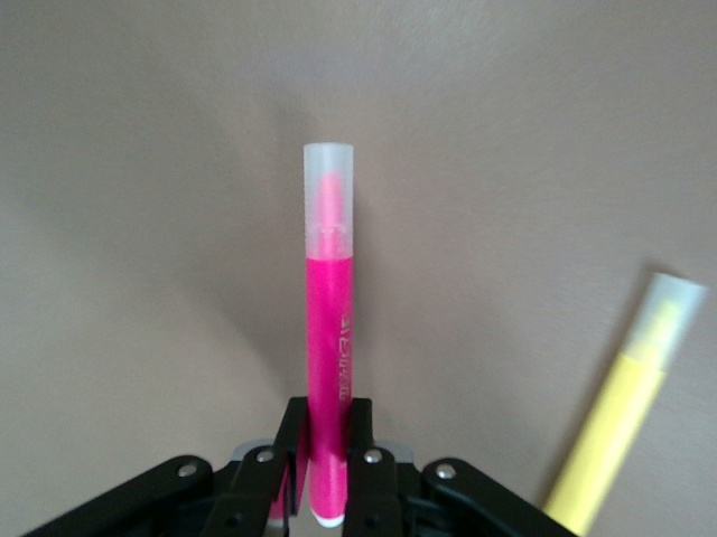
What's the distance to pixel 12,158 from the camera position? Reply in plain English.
From the lens, pixel 12,158 is about 176 mm away.
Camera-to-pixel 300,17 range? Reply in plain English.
The distance from the camera to pixel 300,17 is 153 mm.
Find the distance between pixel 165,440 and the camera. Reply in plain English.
Pixel 165,440 lies at roughly 198 mm from the camera.
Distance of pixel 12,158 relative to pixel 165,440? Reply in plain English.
The segment joining pixel 165,440 and pixel 12,158 has a length of 137 mm.
